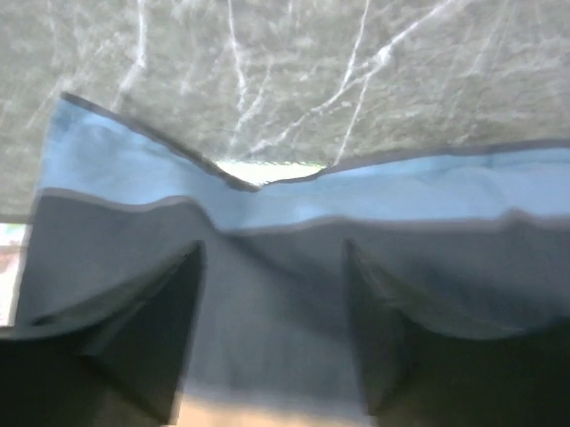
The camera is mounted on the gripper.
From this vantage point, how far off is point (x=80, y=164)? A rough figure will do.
13 inches
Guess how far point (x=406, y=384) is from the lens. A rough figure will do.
3 inches
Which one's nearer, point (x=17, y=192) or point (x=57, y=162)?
Point (x=57, y=162)
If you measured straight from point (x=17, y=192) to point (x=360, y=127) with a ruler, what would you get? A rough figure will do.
17 inches
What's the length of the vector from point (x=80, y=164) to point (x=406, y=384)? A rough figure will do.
13 inches
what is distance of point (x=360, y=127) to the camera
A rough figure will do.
14 inches
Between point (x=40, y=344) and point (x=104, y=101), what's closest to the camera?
Point (x=40, y=344)
